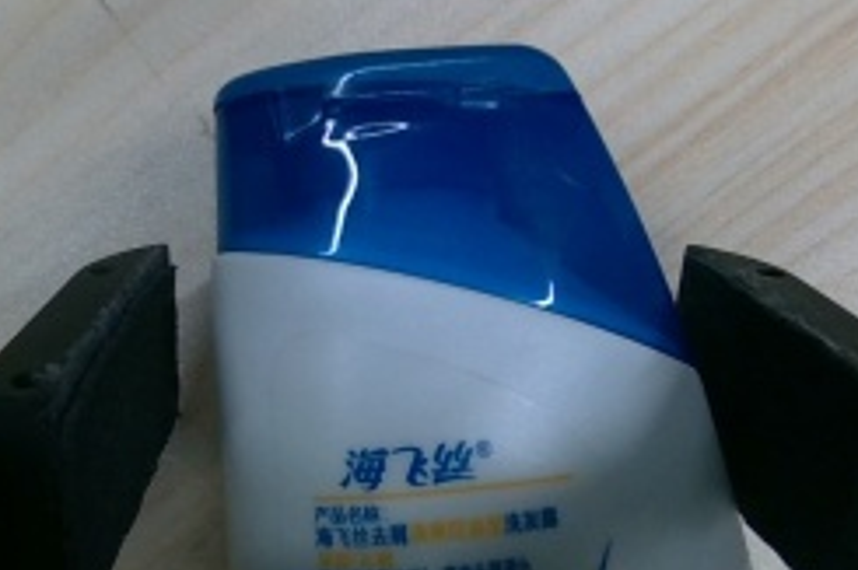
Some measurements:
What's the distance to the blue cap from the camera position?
81 millimetres
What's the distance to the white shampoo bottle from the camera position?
76 millimetres
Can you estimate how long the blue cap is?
45 millimetres
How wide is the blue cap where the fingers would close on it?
27 millimetres
